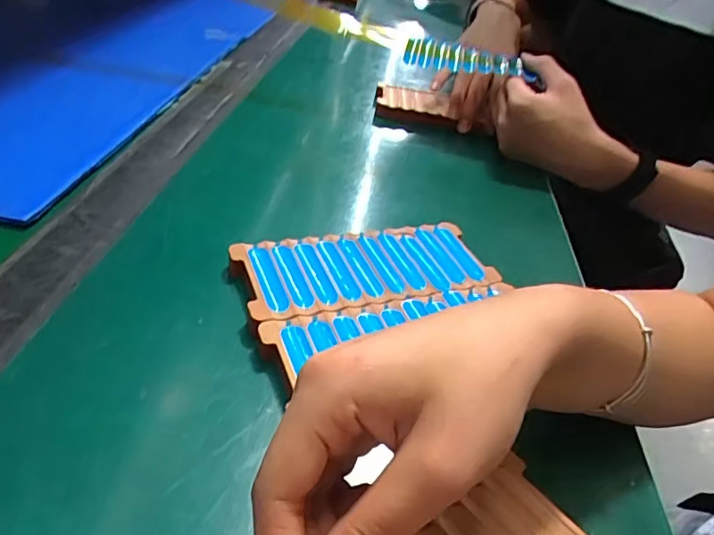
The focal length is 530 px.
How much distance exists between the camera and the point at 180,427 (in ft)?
0.850

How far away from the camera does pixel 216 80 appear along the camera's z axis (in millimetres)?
600

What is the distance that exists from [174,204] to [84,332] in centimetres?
13.8

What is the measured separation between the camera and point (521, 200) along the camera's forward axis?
1.765 ft

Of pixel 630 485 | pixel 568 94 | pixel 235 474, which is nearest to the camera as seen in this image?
pixel 235 474

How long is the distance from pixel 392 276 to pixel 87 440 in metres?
0.197

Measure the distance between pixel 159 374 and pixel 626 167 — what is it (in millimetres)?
470

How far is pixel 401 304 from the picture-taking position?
1.087 ft

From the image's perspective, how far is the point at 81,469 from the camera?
23.3 cm

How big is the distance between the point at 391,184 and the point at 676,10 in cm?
38.4

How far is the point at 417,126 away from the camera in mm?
575

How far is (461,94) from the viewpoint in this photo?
1.985 feet

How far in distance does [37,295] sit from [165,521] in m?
0.164

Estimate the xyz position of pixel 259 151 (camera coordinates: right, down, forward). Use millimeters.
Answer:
(-92, -109, 493)

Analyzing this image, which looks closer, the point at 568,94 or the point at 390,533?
the point at 390,533

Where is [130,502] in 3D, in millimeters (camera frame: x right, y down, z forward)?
(-97, 101, 226)

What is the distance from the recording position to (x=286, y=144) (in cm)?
51.5

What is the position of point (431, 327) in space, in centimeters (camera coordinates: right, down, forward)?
(2.7, 2.2, 18.8)

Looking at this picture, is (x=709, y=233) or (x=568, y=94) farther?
(x=709, y=233)

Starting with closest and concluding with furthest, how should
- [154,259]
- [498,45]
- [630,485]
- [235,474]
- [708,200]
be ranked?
[235,474]
[630,485]
[154,259]
[708,200]
[498,45]

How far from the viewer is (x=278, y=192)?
0.466 meters

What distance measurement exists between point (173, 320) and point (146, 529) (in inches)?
4.88
